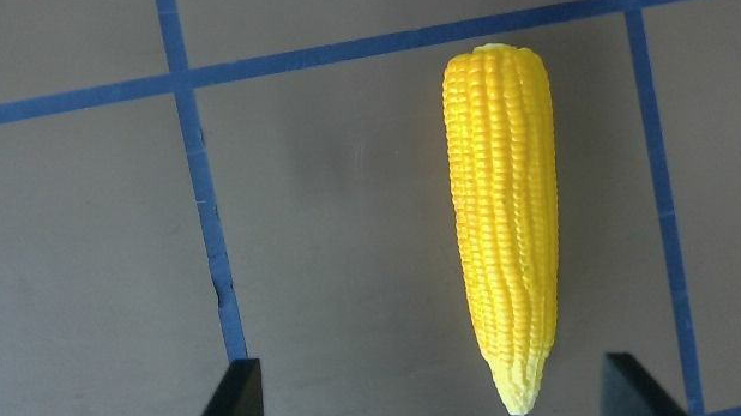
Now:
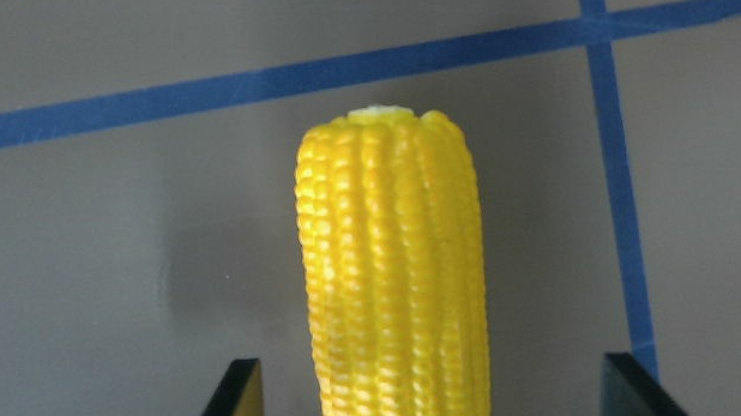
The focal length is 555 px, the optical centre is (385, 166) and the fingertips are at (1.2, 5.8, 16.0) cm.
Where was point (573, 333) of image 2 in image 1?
[617, 203]
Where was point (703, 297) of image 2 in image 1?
[710, 184]
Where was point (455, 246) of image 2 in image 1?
[537, 118]
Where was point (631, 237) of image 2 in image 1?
[657, 140]
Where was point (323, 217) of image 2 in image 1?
[462, 102]
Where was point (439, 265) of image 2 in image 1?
[528, 127]
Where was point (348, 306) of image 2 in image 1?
[476, 150]
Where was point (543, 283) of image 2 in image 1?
[596, 167]
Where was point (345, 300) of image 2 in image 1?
[475, 147]
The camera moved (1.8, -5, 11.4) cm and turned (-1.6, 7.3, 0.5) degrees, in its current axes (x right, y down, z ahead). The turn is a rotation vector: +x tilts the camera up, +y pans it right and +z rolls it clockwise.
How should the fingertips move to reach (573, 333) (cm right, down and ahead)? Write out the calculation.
In image 1: (617, 203)
Lens distortion: small
Without the rotation = (617, 203) rotated by (1.6, -7.3, -0.5) degrees = (538, 185)
Shift in y = 185 - 333 = -148 px
Pixels from centre = 185 - 166 = 19 px
Depth = (focal length × move down - pixels from centre × move ahead) / shift = (555 × (-5) - 19 × 11.4) / (-148) = (-2775 - 216.6) / (-148) = -2991.6 / (-148) = 20.2 cm
Right of the camera = (x - centre x) × depth / focal length = (573 - 385) × 20.2 / 555 = 6.8 cm
Down from the camera = (y - centre y) × depth / focal length = (333 - 166) × 20.2 / 555 = 6.1 cm
Offset = (right, down, depth) - fingertips = (6.8, 6.1, 20.2) - (1.2, 5.8, 16.0) = (5.6, 0.3, 4.2) cm
Between the fingers? no
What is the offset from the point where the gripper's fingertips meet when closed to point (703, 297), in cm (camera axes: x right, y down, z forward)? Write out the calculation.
In image 1: (710, 184)
Lens distortion: small
Without the rotation = (710, 184) rotated by (1.6, -7.3, -0.5) degrees = (621, 165)
Shift in y = 165 - 297 = -132 px
Pixels from centre = 165 - 166 = -1 px
Depth = (focal length × move down - pixels from centre × move ahead) / shift = (555 × (-5) - (-1) × 11.4) / (-132) = (-2775 - (-11.4)) / (-132) = -2763.6 / (-132) = 20.9 cm
Right of the camera = (x - centre x) × depth / focal length = (703 - 385) × 20.9 / 555 = 12.0 cm
Down from the camera = (y - centre y) × depth / focal length = (297 - 166) × 20.9 / 555 = 4.9 cm
Offset = (right, down, depth) - fingertips = (12.0, 4.9, 20.9) - (1.2, 5.8, 16.0) = (10.8, -0.9, 4.9) cm
Between the fingers? no
